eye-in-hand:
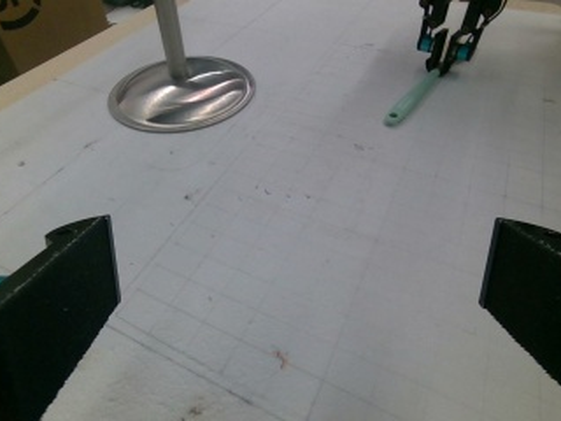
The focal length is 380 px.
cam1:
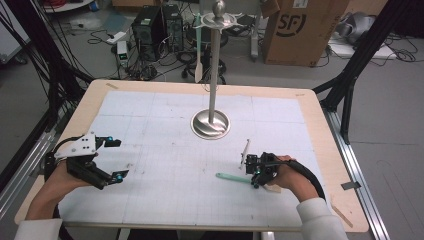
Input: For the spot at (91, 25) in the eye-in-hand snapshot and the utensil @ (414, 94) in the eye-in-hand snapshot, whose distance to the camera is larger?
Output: The spot at (91, 25) in the eye-in-hand snapshot
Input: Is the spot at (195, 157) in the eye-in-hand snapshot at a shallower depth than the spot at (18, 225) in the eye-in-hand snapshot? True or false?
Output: False
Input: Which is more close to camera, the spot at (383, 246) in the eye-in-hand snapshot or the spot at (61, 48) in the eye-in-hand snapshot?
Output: The spot at (383, 246) in the eye-in-hand snapshot
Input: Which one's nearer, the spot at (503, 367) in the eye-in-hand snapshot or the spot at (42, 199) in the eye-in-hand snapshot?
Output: The spot at (503, 367) in the eye-in-hand snapshot
